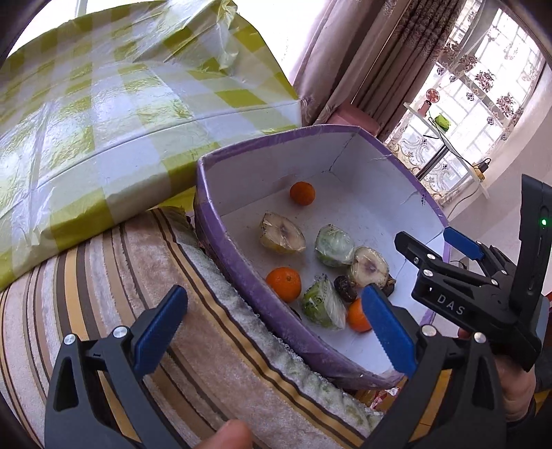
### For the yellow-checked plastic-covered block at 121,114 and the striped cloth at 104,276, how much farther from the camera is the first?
About 7.3 cm

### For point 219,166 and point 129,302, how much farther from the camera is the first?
About 8.7 cm

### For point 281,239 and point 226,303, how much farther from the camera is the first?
About 11.6 cm

